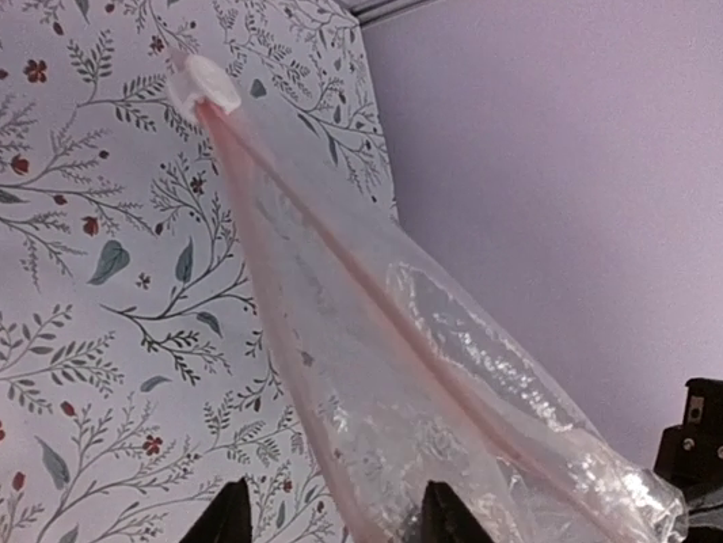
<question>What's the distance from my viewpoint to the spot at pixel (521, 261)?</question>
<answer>approx. 629 mm</answer>
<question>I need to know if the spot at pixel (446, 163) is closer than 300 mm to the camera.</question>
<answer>no</answer>
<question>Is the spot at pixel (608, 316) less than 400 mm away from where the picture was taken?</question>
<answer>no</answer>
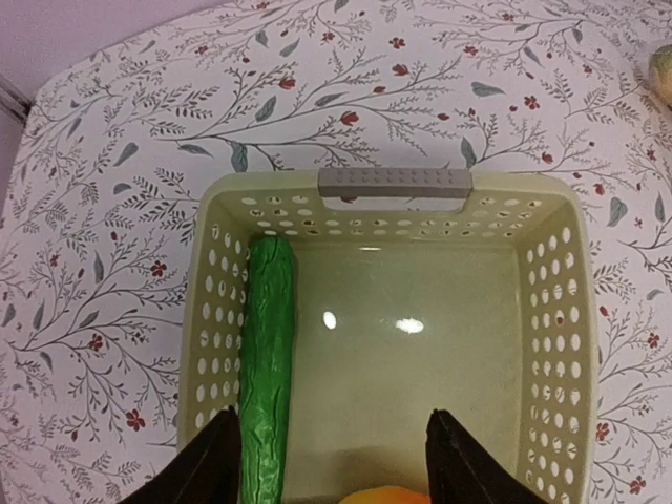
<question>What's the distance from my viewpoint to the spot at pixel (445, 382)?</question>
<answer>approx. 219 mm</answer>
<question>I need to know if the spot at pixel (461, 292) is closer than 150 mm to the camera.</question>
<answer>no</answer>
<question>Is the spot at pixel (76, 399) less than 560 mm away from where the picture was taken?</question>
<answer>yes</answer>
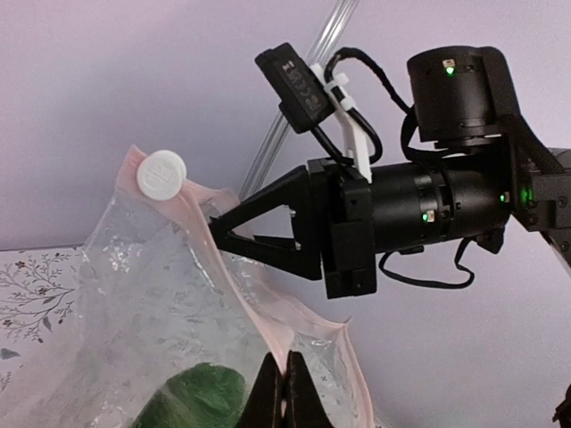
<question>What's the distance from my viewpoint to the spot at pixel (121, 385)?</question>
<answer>approx. 344 mm</answer>
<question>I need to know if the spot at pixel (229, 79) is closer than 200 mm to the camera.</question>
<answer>no</answer>
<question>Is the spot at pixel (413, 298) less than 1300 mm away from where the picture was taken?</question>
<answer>yes</answer>
